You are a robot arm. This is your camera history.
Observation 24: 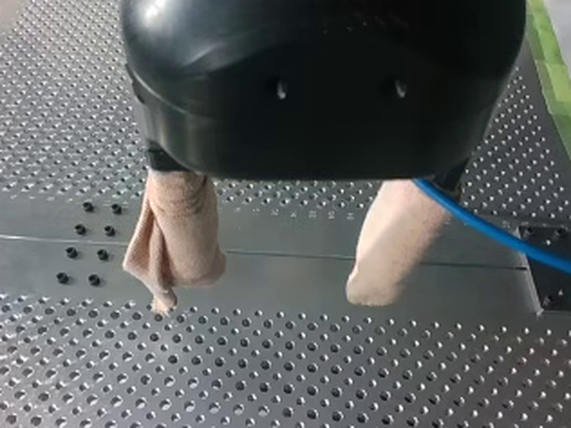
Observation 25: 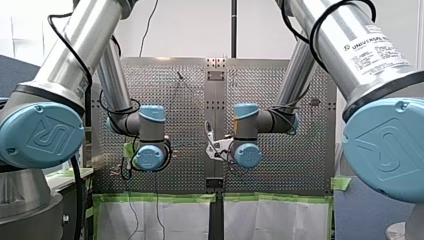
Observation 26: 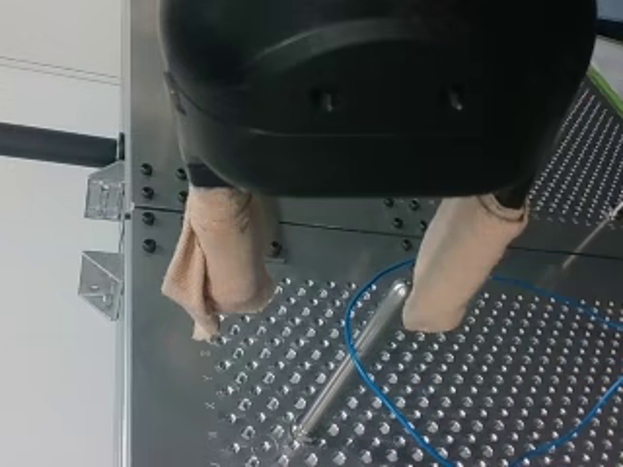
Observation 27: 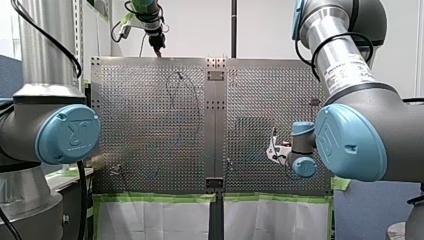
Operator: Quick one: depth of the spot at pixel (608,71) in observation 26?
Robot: 115.9cm
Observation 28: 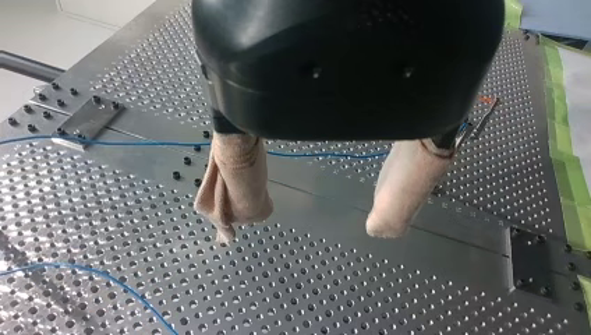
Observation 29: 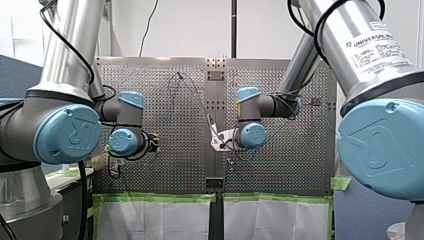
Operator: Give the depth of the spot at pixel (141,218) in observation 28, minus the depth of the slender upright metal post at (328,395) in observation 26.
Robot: 14.9cm
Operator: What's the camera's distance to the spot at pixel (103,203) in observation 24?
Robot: 57.7cm
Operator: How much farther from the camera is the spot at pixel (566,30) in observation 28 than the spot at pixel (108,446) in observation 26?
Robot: 68.2cm
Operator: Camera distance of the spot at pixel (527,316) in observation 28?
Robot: 49.6cm
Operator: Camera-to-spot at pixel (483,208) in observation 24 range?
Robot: 59.3cm
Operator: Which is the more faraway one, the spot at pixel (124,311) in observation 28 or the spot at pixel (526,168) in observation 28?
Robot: the spot at pixel (526,168) in observation 28
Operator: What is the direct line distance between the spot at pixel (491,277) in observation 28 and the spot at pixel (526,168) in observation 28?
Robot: 24.0cm
